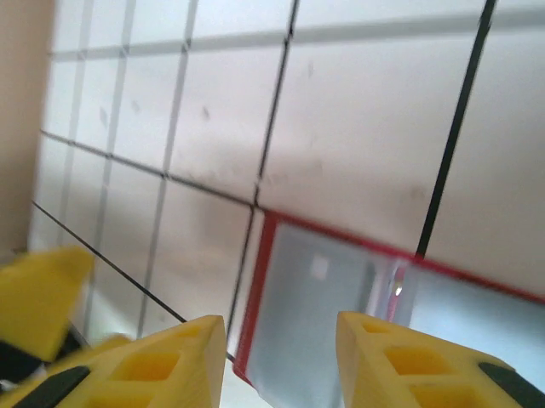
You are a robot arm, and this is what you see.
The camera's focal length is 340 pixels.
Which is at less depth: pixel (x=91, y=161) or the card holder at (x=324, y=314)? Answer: card holder at (x=324, y=314)
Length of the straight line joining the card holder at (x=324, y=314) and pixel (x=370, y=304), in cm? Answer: 2.7
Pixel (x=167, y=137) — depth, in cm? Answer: 26.7
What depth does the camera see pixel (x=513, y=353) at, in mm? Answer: 122
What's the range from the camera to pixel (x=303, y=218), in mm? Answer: 185
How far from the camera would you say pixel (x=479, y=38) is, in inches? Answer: 5.2
